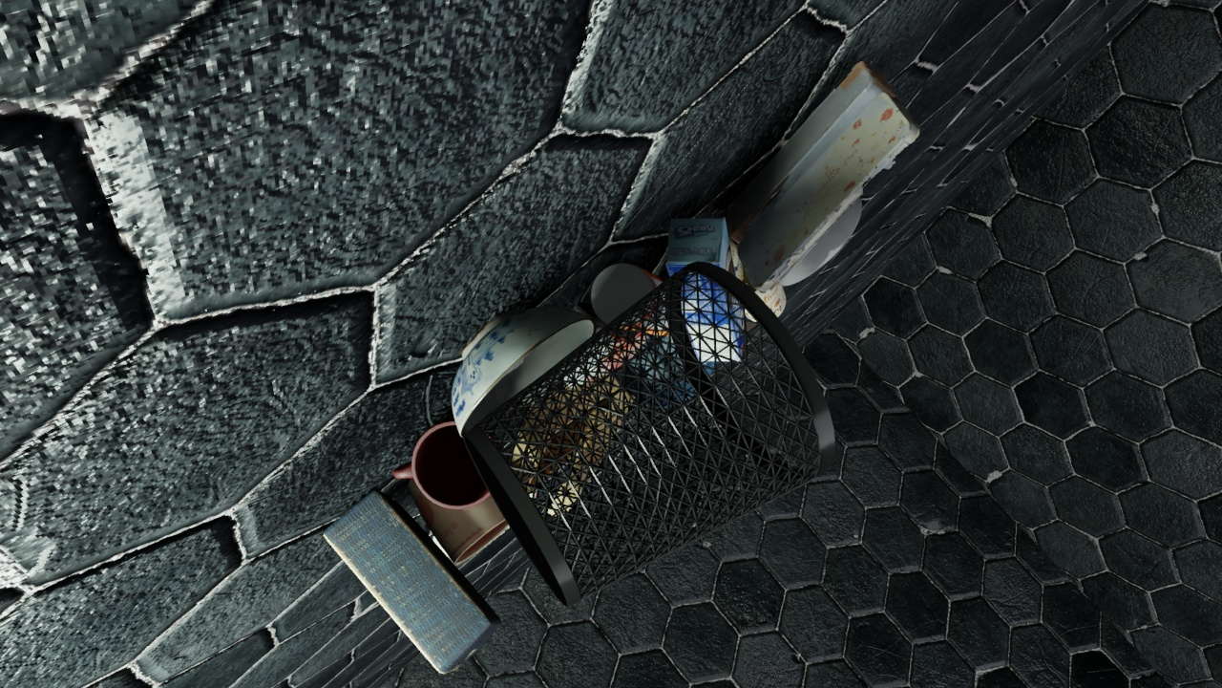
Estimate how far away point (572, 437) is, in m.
1.152
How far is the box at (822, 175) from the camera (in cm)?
87.0
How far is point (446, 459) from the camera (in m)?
0.834
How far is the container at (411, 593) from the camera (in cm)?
92.9
